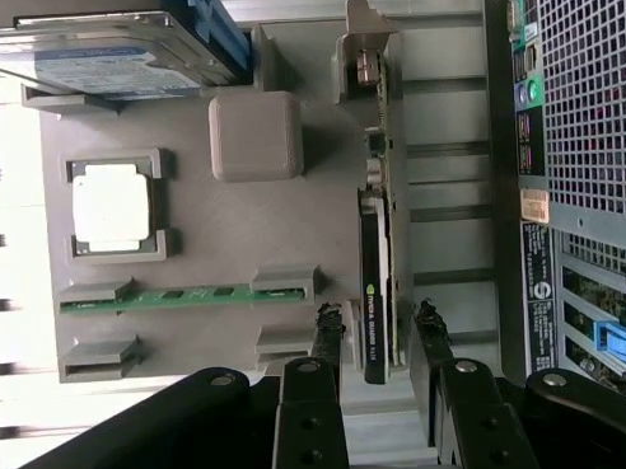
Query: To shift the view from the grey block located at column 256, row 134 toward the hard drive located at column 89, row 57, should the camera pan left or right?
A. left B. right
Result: A
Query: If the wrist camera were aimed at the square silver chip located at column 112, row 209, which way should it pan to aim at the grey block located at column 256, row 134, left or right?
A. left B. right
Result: B
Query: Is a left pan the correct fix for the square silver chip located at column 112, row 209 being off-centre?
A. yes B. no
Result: A
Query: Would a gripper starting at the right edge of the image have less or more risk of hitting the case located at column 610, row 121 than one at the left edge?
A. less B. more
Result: B
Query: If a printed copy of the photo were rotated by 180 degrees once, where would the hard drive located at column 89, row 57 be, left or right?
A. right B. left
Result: A
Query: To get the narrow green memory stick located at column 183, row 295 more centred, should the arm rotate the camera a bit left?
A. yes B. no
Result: A
